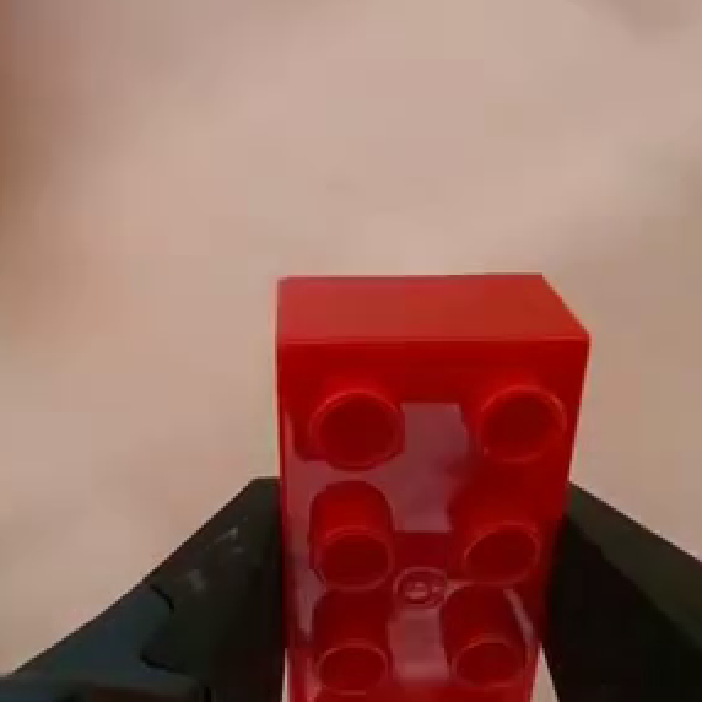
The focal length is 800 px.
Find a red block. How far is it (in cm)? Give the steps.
Pixel: (430, 519)
Opposite edges: (283, 528), (558, 528)
Apparent span = 558 − 283 = 275 px
Real span ≈ 3.1 cm
Depth = focal length × real span / apparent span = 800 × 3.1 / 275 = 9.0 cm
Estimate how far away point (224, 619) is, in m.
0.07
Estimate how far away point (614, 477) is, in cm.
22.7
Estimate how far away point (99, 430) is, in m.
0.25
